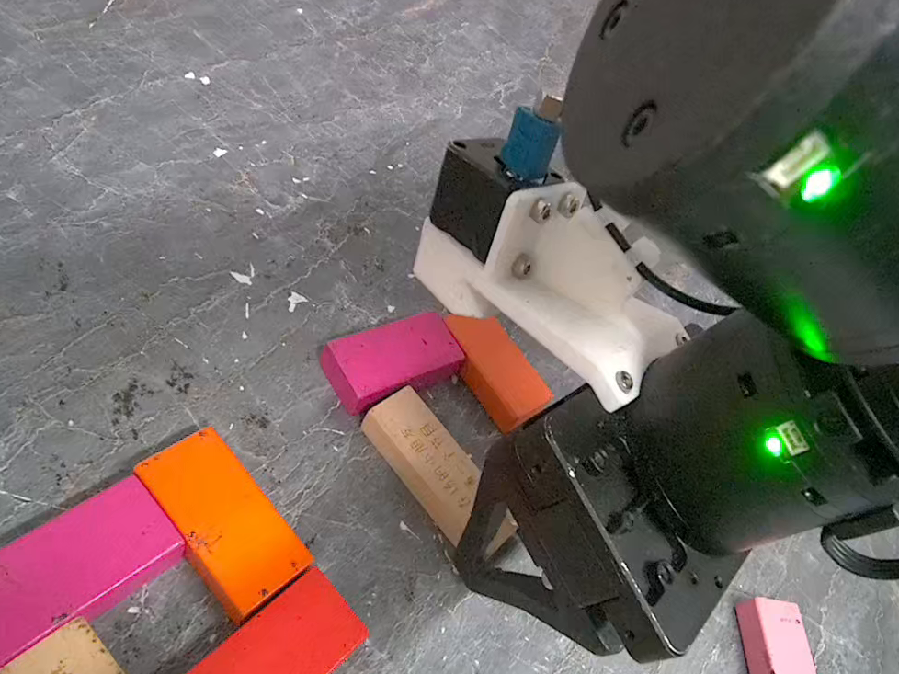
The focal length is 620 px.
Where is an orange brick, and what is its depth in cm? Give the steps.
Pixel: (245, 550)
Edges: (172, 446), (275, 593)
Size in the image = √((275 - 172)² + (593 - 446)²) = 179 px
Real size ≈ 5.8 cm
Depth = focal length × real size / size in the image = 620 × 5.8 / 179 = 20.1 cm
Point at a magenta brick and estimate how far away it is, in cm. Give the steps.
Pixel: (73, 565)
Edges: (28, 532), (77, 616)
Size in the image = √((77 - 28)² + (616 - 532)²) = 97 px
Real size ≈ 2.7 cm
Depth = focal length × real size / size in the image = 620 × 2.7 / 97 = 17.3 cm
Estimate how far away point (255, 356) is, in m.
0.253
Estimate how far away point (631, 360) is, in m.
0.170
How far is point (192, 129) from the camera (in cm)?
30.0
